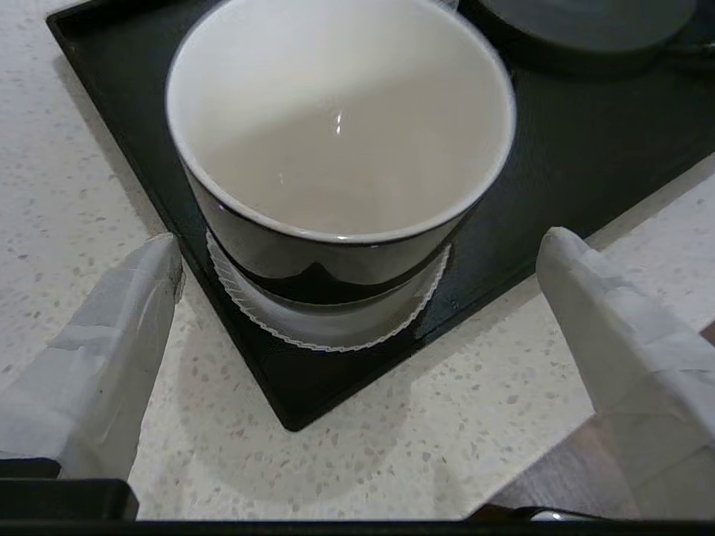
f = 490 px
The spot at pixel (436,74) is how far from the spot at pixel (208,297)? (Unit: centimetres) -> 12.6 centimetres
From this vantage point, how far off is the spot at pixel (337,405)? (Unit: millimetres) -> 194 millimetres
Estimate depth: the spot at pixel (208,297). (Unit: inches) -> 8.0 inches
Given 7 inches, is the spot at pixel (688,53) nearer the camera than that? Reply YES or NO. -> NO
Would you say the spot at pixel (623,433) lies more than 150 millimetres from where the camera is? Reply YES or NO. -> NO
